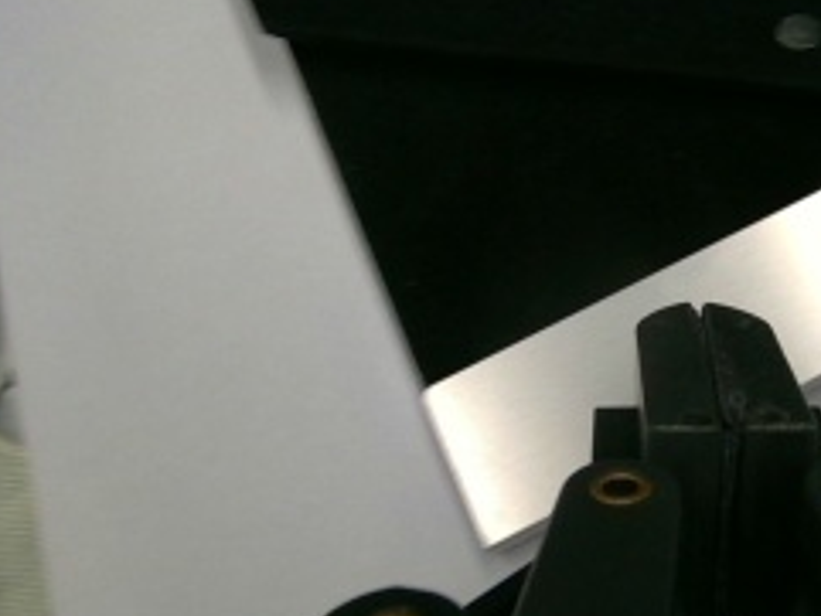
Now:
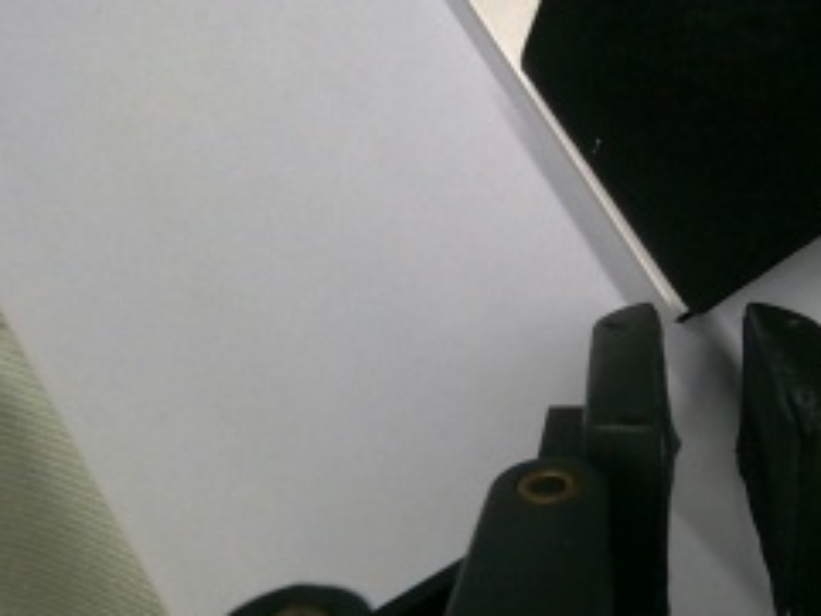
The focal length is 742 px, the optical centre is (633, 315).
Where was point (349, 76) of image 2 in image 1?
hidden
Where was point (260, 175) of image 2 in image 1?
out of view
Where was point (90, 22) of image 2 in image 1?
[271, 461]
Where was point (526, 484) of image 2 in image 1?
on the gripper
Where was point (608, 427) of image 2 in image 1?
on the gripper
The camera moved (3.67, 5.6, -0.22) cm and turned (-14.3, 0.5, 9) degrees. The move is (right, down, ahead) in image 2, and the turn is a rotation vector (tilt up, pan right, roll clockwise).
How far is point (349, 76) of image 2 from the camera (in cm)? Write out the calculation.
In image 1: hidden, so can't triangulate
Depth by eye ≈ 12.6 cm
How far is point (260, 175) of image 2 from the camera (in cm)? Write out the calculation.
In image 1: out of view, so can't triangulate
Depth by eye ≈ 12.7 cm
